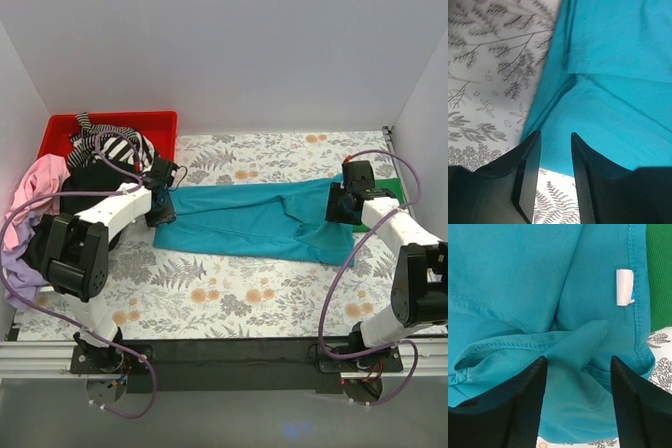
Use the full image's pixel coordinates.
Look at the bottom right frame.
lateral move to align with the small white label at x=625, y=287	Right by 3.4 cm.
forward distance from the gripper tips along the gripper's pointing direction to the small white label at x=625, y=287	5.1 cm.
